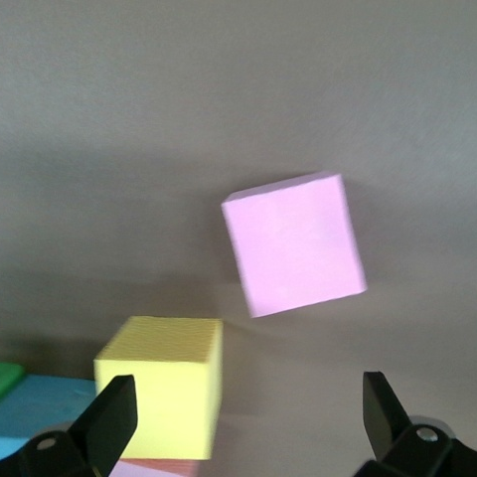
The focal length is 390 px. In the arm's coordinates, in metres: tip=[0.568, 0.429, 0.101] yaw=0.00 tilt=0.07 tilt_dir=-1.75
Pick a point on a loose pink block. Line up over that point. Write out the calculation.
Loose pink block: pixel (295, 243)
Spot straight below the gripper: (260, 300)
Error right in the image ~ 0.022 m
Error up in the image ~ 0.051 m
Image right, in the arm's axes = (cos(yaw), sin(yaw)) = (cos(0.00), sin(0.00)) = (1.000, 0.000)
Image up, in the arm's axes = (-sin(yaw), cos(yaw)) = (0.000, 1.000)
Move = error right * image right + error up * image up = 0.022 * (1.000, 0.000) + 0.051 * (0.000, 1.000) = (0.022, 0.051) m
New position = tip + move = (0.568, 0.429) + (0.022, 0.051) = (0.590, 0.480) m
Length of the move = sqrt(0.022**2 + 0.051**2) = 0.056 m
Lined up already (within 0.02 m)? 0.056 >= 0.02, so no
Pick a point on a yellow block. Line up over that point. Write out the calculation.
Yellow block: pixel (162, 383)
Spot straight below the gripper: (260, 300)
Error right in the image ~ -0.050 m
Error up in the image ~ -0.023 m
Image right, in the arm's axes = (cos(yaw), sin(yaw)) = (cos(0.00), sin(0.00)) = (1.000, 0.000)
Image up, in the arm's axes = (-sin(yaw), cos(yaw)) = (0.000, 1.000)
Move = error right * image right + error up * image up = -0.050 * (1.000, 0.000) + (-0.023) * (0.000, 1.000) = (-0.050, -0.023) m
New position = tip + move = (0.568, 0.429) + (-0.050, -0.023) = (0.518, 0.406) m
Length of the move = sqrt((-0.050)**2 + (-0.023)**2) = 0.055 m
Lined up already (within 0.02 m)? 0.055 >= 0.02, so no
